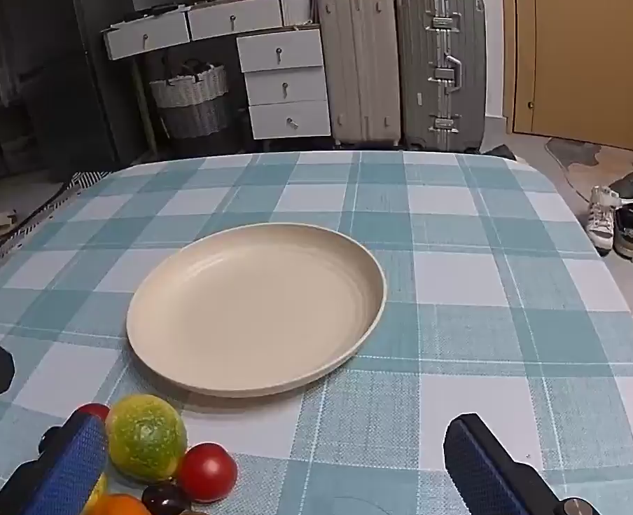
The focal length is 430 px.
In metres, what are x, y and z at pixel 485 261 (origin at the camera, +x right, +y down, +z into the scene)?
(0.165, 0.001, 0.398)

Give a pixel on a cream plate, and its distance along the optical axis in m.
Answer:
(256, 309), 0.359 m

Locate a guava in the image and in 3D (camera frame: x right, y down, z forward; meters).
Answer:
(145, 436), at (-0.092, 0.096, 0.205)

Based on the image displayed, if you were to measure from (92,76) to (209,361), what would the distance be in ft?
6.79

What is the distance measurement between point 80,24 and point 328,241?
2055mm

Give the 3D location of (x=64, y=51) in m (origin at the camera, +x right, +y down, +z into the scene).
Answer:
(-1.239, -1.097, 1.741)

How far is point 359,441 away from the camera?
24.3 centimetres

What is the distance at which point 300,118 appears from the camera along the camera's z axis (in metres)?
1.92

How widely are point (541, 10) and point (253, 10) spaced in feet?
4.93

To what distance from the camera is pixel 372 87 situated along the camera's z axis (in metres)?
1.78

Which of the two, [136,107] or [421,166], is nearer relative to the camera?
[421,166]

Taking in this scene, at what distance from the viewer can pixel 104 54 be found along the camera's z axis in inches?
72.50

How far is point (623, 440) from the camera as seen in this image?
225mm

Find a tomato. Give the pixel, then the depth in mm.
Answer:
(206, 471), 205 mm

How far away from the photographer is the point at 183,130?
6.476ft

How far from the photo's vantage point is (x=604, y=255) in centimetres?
120.9

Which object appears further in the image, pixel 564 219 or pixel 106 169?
pixel 106 169

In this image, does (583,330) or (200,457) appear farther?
(583,330)

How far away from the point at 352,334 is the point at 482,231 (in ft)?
0.72

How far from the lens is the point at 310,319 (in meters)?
0.34
